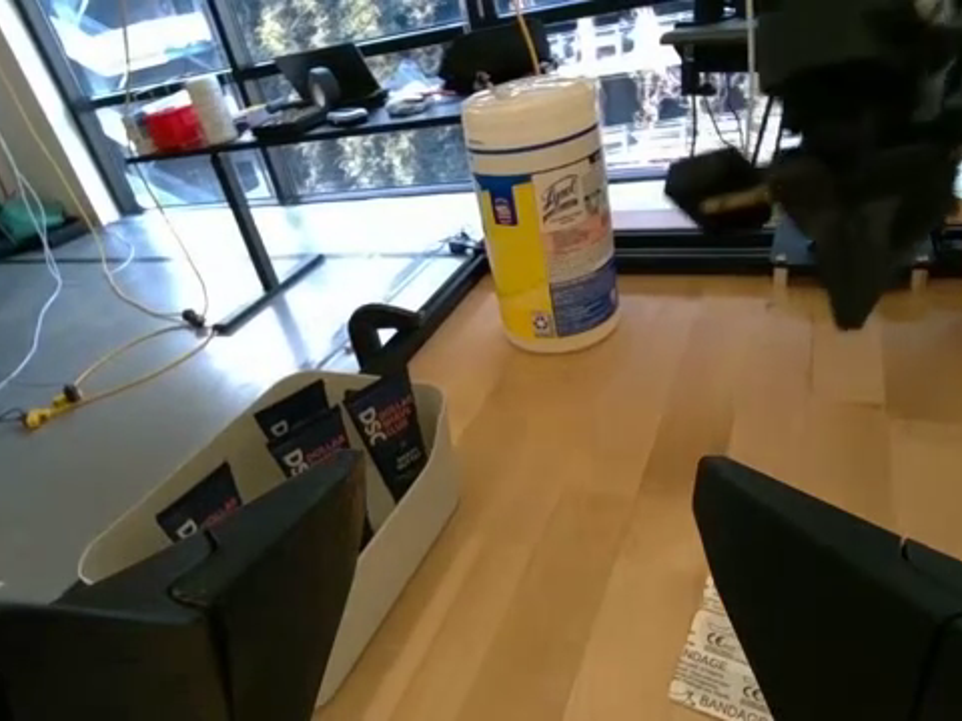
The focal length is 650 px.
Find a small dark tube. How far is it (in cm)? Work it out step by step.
Location: (291, 411)
Edge pixels: (263, 428), (325, 395)
Span in the image = √((325 - 263)² + (428 - 395)²) = 70 px
True span ≈ 4.1 cm
Depth = focal length × true span / span in the image = 650 × 4.1 / 70 = 38.1 cm
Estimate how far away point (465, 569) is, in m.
0.39
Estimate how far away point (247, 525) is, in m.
0.08
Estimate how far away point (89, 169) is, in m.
4.51
